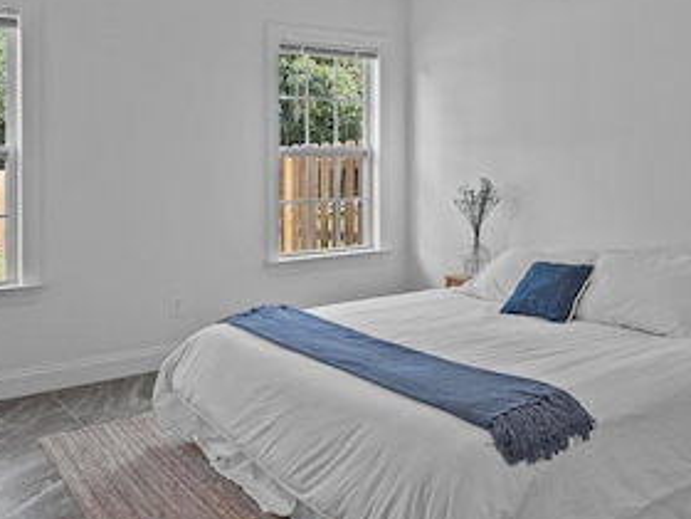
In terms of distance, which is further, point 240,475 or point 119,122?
point 119,122

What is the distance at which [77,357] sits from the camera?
4.89 metres

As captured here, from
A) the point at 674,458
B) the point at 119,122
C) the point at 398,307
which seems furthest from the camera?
the point at 119,122

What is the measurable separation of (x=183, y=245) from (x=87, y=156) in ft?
2.55

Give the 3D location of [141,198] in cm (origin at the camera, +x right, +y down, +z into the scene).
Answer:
(-118, -38, 496)

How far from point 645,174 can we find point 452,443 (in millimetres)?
2329

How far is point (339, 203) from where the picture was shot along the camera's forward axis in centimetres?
575

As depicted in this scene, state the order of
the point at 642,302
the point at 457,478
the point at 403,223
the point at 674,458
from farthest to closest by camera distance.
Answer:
the point at 403,223, the point at 642,302, the point at 674,458, the point at 457,478

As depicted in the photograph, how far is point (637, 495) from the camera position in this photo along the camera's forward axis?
246 centimetres

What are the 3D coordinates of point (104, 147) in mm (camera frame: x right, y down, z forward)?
(-1355, -672, 4802)

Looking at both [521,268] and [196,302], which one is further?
[196,302]

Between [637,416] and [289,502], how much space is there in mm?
1301

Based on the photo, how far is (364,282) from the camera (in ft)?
19.1

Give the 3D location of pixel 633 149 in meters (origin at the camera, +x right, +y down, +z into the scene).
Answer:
(1.56, -0.59, 3.99)

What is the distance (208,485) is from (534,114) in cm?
272

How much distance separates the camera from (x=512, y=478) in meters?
2.18

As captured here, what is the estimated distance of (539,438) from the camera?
2.27 m

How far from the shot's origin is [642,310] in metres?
3.30

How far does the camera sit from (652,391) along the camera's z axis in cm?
257

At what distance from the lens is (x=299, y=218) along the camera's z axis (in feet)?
18.4

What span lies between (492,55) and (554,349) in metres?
2.53

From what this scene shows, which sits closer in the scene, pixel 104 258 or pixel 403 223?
pixel 104 258

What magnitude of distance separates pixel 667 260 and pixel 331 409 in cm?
175
